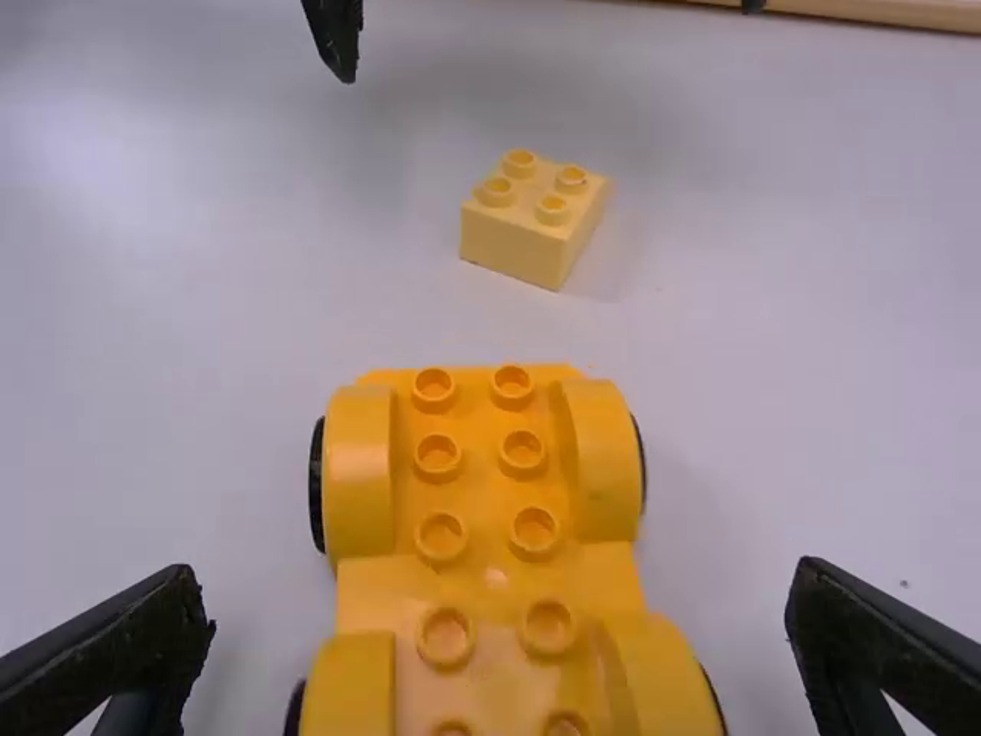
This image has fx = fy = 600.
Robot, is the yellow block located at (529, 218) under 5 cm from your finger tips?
Nope
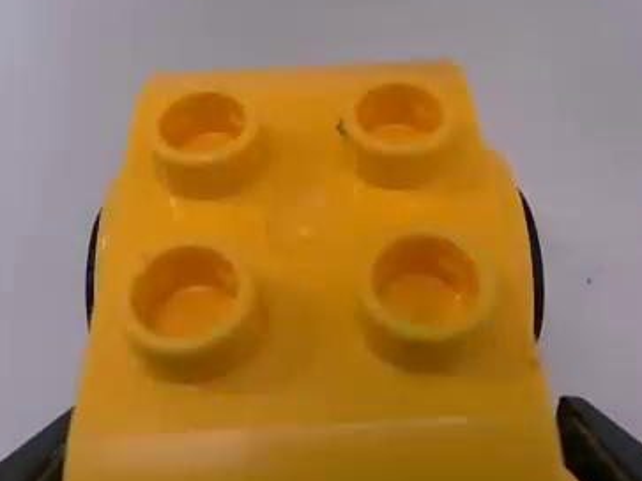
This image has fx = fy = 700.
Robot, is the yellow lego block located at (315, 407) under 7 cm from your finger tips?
Yep
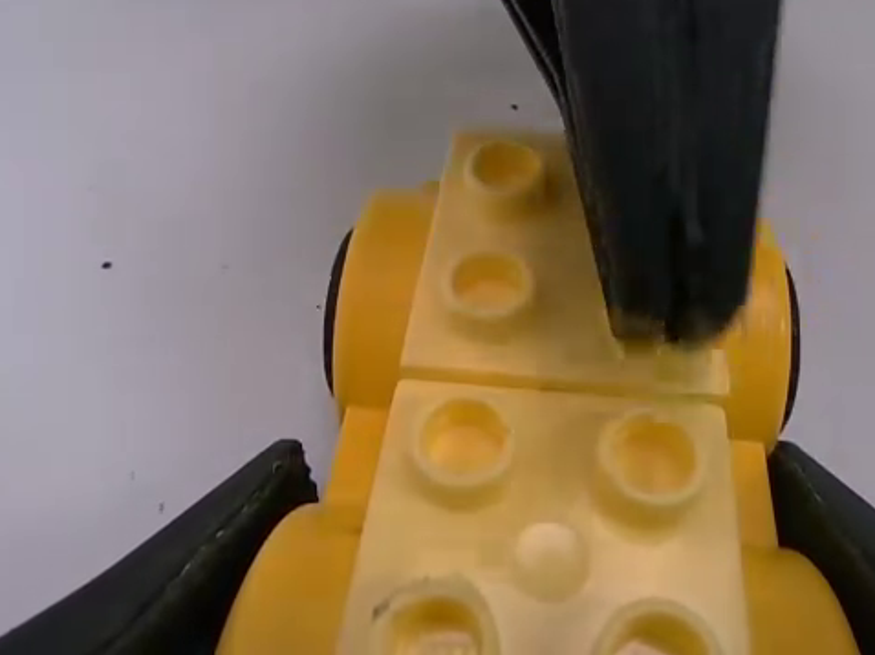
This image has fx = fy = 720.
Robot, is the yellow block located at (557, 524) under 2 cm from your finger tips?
Nope
